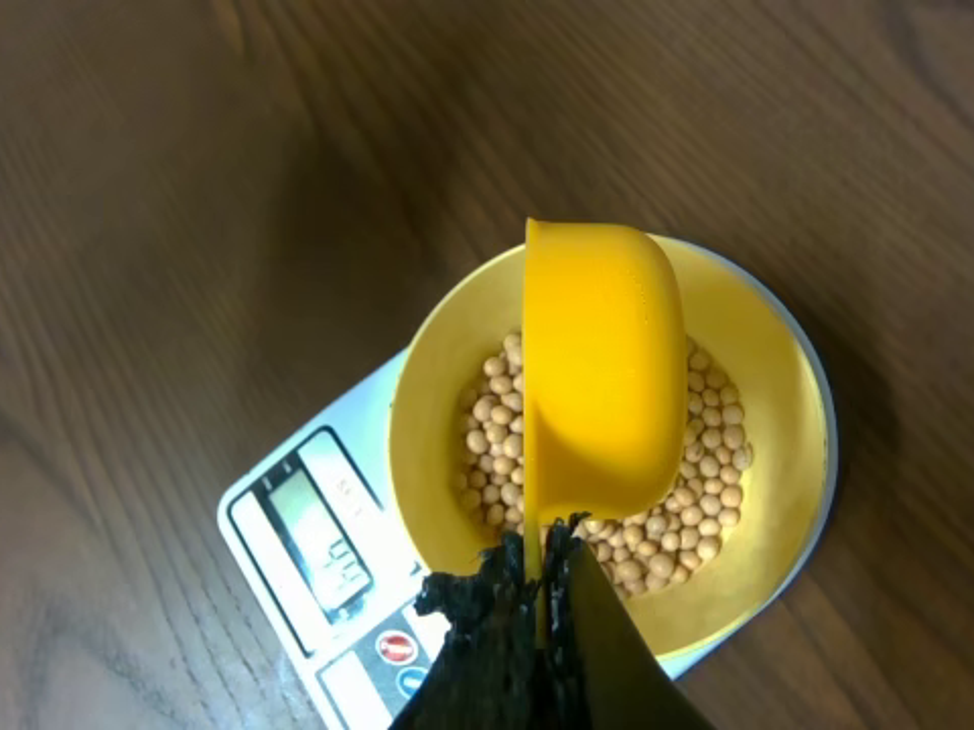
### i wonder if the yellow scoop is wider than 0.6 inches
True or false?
True.

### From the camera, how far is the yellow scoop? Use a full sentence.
The image puts the yellow scoop at a depth of 4.6 inches.

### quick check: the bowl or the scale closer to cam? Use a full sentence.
Comparing the bowl with the scale, the nearer to the camera is the bowl.

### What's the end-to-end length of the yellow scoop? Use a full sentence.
A ruler laid along the yellow scoop would read about 2.2 inches.

